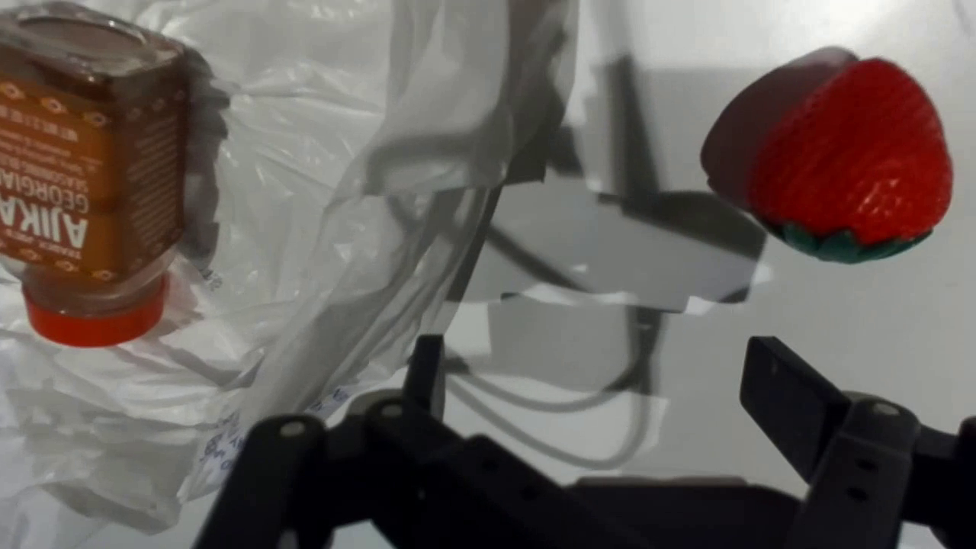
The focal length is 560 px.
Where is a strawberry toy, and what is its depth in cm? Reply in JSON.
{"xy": [852, 168], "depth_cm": 13.4}
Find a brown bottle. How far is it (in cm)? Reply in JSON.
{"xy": [93, 71], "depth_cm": 15.5}
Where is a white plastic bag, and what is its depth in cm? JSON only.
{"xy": [370, 101], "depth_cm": 18.2}
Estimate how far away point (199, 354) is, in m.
0.234
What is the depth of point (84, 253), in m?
0.180
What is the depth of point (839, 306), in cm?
19.4
